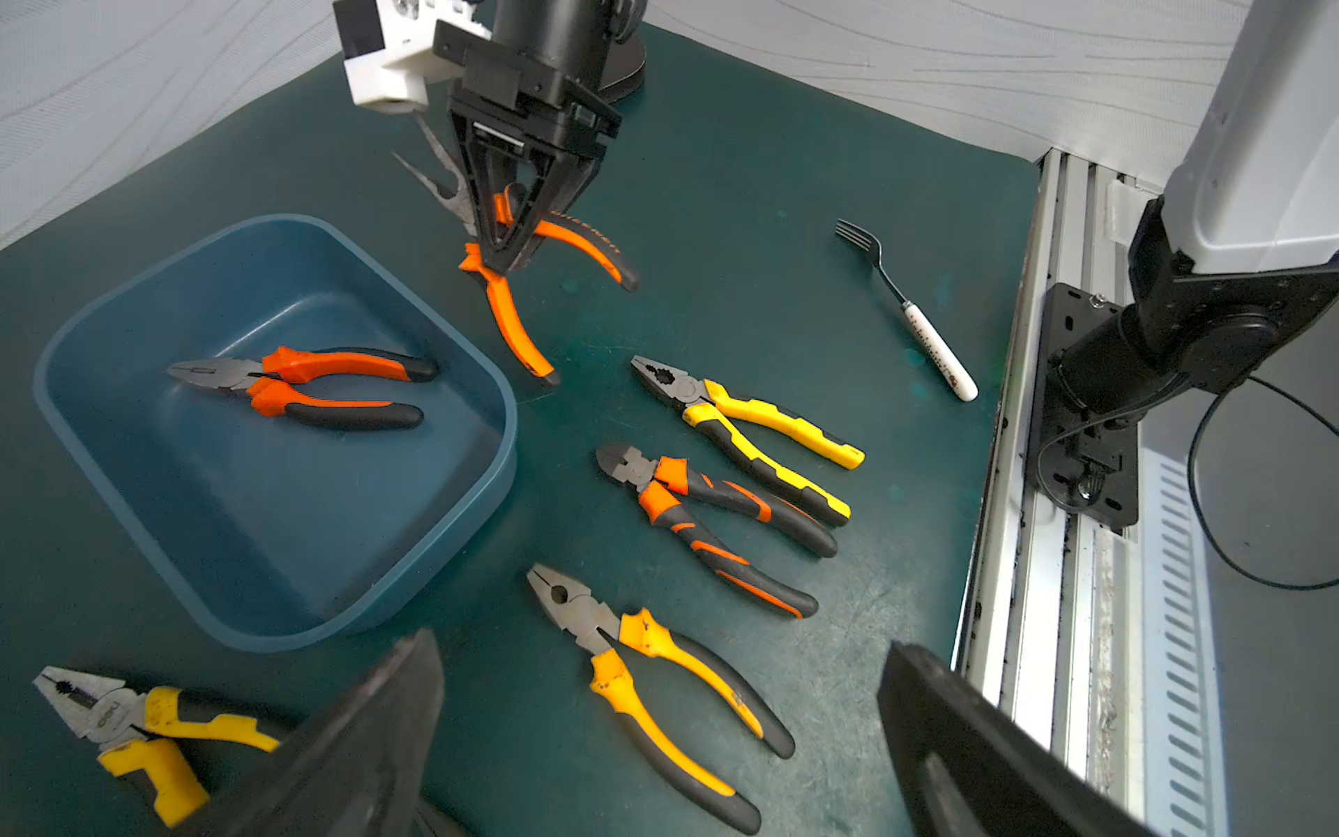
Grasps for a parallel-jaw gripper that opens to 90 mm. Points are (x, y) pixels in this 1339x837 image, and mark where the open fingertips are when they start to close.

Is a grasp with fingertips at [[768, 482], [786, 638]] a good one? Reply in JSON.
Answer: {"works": false, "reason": "blocked"}

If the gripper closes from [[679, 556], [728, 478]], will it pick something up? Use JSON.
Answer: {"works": true}

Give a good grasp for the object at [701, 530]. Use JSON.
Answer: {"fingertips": [[678, 566], [727, 470]]}

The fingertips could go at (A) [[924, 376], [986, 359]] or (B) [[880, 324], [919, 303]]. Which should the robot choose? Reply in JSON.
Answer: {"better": "B", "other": "off_balance"}

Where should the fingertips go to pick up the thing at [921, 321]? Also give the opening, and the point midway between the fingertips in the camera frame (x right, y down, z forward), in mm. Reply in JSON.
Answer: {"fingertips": [[888, 348], [954, 340]], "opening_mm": 60, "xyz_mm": [210, -46, 379]}

